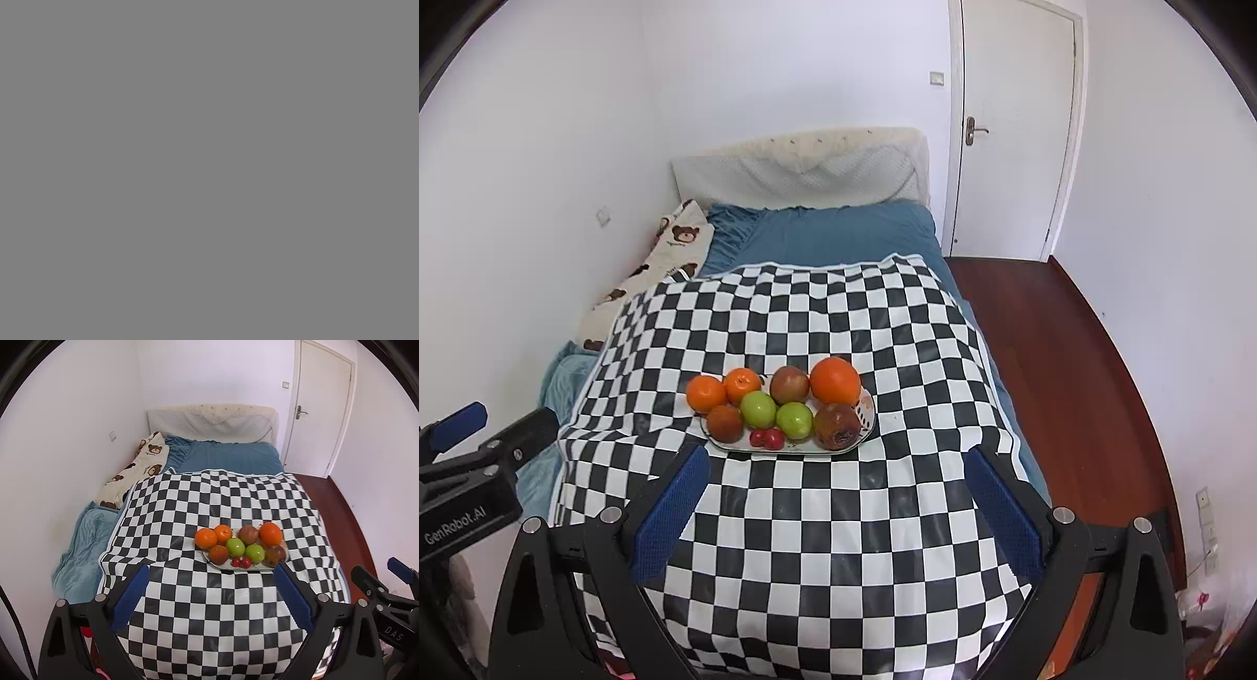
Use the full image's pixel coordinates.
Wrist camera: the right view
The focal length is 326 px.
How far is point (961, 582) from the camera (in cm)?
31.4
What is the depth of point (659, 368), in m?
0.53
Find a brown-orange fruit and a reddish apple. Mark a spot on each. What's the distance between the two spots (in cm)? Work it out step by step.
Brown-orange fruit: at (724, 423), depth ≈ 44.5 cm
Reddish apple: at (789, 385), depth ≈ 48.8 cm
Difference in the image plane ≈ 10.6 cm
Depth difference = 48.8 − 44.5 = 4.3 cm
Straight-line distance = √(difference in the image plane² + depth difference²) = √(10.6² + 4.3²) = 11.4 cm
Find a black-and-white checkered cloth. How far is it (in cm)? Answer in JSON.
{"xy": [817, 523], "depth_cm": 38.1}
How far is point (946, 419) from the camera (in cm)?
46.6
